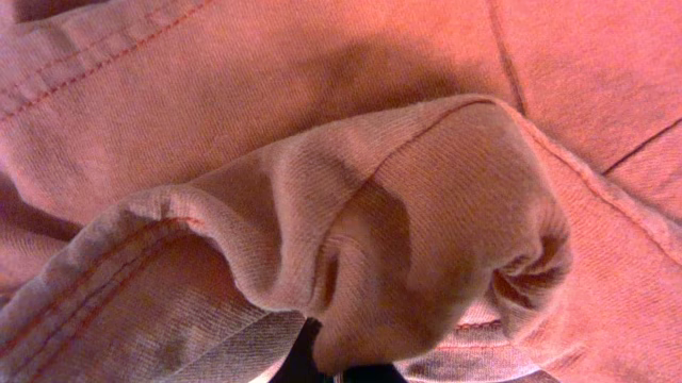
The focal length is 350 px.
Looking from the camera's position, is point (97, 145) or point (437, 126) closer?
point (437, 126)

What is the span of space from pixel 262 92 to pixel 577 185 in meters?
0.085

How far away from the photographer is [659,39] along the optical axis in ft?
0.264

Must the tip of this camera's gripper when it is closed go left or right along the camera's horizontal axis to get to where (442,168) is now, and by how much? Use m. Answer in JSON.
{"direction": "right", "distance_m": 0.023}

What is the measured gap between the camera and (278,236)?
0.083m

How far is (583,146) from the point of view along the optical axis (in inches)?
3.45

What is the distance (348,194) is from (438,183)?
0.065 feet

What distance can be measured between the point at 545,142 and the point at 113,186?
0.118 meters

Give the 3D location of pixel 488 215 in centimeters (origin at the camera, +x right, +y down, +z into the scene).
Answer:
(3.0, 0.5, 7.1)

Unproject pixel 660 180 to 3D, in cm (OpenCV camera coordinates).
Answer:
(8.0, -0.3, 8.6)

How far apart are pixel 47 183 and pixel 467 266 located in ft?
0.382

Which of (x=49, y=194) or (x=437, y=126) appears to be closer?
(x=437, y=126)

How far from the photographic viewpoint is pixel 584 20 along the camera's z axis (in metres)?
0.083

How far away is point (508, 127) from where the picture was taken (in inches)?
2.91

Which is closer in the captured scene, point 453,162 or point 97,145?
point 453,162

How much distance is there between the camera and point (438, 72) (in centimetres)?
9.0

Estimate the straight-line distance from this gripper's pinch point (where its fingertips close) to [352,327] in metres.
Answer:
0.024

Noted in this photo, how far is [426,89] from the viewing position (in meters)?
0.091

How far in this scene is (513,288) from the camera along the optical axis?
3.21 inches

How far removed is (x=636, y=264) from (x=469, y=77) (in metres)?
0.063

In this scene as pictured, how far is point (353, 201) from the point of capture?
0.259 ft

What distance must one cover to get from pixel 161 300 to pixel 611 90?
124 millimetres

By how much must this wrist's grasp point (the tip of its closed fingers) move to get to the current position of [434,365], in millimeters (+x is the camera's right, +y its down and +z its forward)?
(27, 15, 2)

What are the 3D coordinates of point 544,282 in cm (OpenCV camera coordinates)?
(4.6, 2.0, 7.8)
